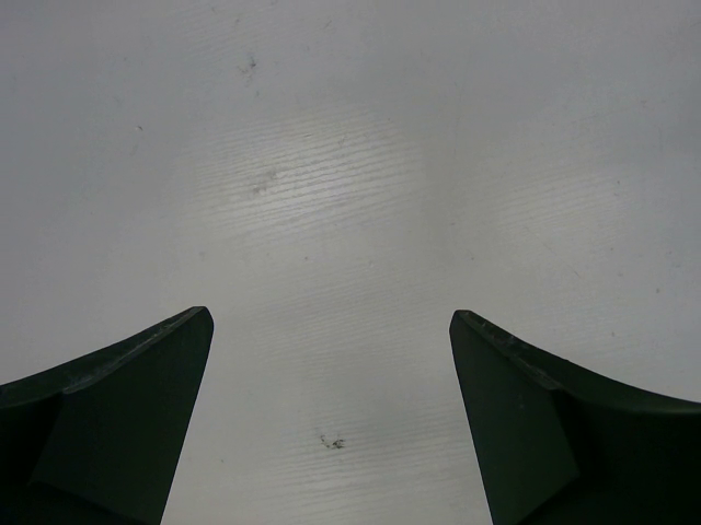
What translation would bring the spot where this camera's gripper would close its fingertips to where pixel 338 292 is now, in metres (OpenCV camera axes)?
(0.000, -0.001, 0.147)

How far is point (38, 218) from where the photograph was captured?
1.061ft

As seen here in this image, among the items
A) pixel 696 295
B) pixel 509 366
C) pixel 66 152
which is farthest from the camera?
pixel 66 152

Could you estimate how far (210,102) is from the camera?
0.309 meters

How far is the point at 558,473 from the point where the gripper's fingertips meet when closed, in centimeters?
8.8

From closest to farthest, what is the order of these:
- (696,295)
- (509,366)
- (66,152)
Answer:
(509,366)
(696,295)
(66,152)

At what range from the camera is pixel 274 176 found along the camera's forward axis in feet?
0.993

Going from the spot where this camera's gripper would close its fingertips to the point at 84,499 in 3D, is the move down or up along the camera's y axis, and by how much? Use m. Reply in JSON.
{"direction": "down", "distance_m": 0.027}

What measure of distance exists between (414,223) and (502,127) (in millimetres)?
87

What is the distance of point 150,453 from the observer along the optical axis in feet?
0.346

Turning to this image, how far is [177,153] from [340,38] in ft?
0.466

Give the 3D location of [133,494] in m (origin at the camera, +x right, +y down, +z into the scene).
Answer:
(-0.049, 0.052, 0.097)

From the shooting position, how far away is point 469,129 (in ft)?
0.943

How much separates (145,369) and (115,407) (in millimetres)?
14

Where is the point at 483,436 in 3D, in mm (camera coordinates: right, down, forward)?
(38, 46, 117)

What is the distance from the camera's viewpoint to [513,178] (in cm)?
28.4

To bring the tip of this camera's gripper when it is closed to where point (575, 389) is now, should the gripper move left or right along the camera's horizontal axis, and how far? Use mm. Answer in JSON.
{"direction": "right", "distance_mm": 47}

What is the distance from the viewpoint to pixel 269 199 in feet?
0.993

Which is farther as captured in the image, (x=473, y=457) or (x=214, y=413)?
(x=214, y=413)

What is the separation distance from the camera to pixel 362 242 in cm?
29.5

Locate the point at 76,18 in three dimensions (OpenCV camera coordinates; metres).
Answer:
(-0.206, -0.192, 0.322)

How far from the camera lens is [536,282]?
281 millimetres

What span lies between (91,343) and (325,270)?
186 mm

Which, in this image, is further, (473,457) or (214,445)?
(214,445)

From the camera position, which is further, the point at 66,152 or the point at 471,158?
the point at 66,152

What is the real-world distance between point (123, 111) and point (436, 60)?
0.231m

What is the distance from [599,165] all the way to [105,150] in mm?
349
